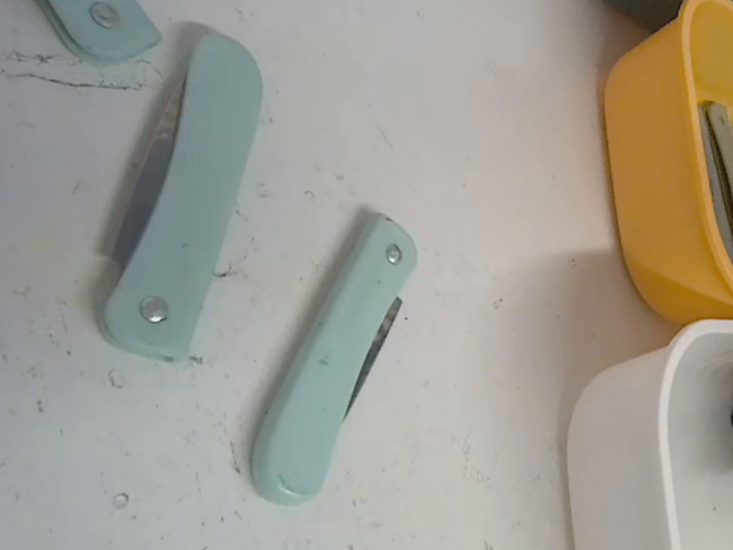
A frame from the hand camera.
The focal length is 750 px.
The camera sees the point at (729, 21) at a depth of 15.3 inches.
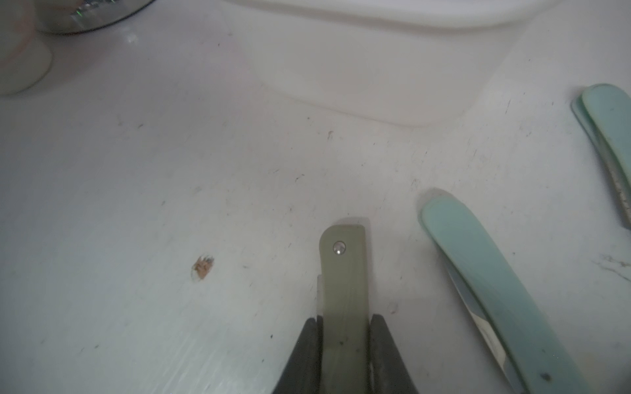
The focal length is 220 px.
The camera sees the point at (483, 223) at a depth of 4.2 inches.
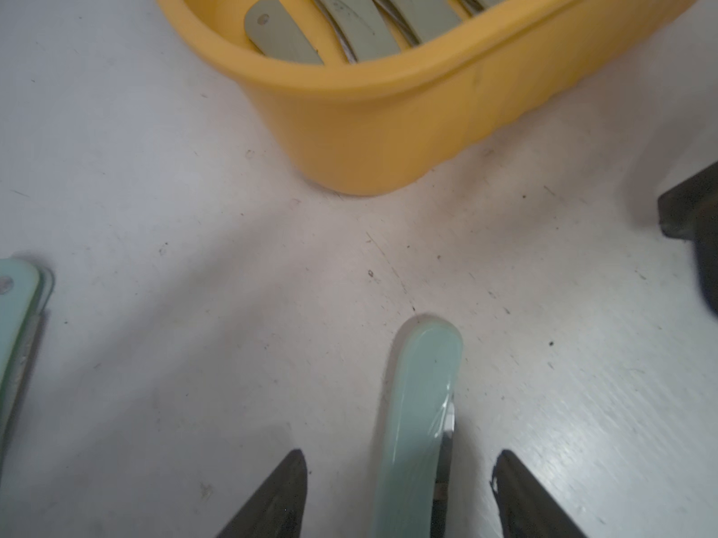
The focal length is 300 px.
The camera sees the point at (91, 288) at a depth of 5.4 inches.
